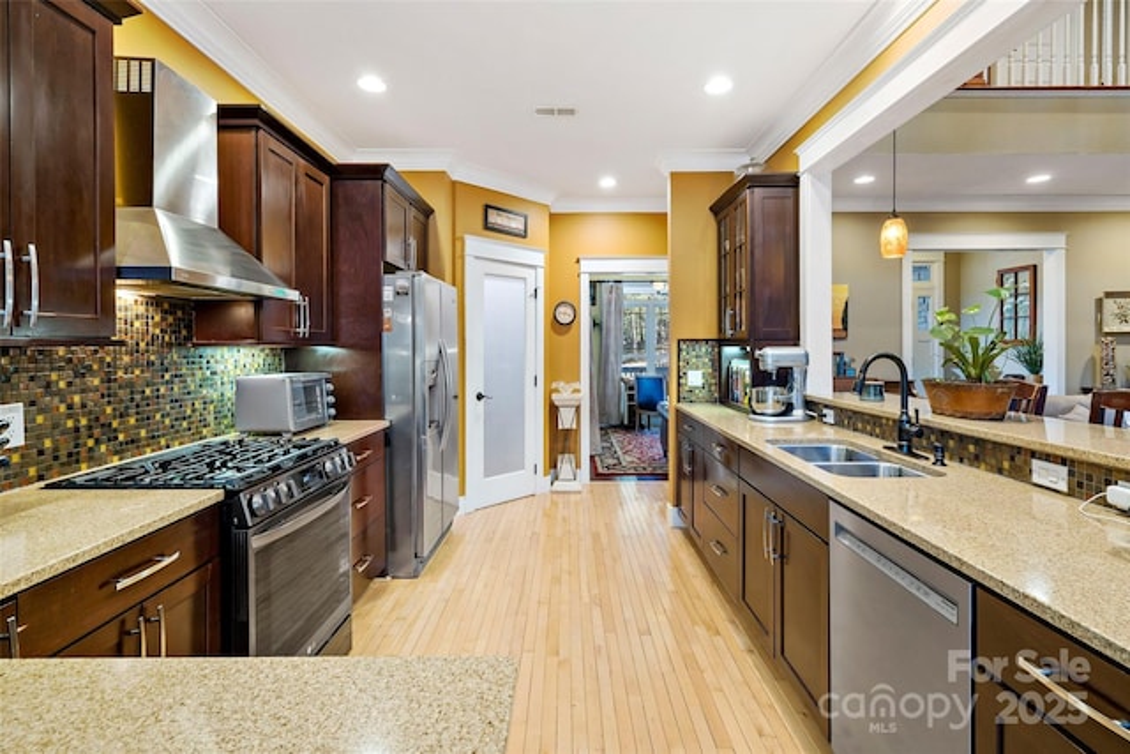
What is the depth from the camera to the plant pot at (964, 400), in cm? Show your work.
Edge pixels: (924, 389), (1015, 391)
Real span across the view ~ 35.5 cm
Span in pixels = sqrt((1015 - 924)**2 + (391 - 389)**2) = 91 px
Focal length ~ 530 px
Depth = focal length * real span / span in pixels = 530 * 35.5 / 91 = 206.8 cm
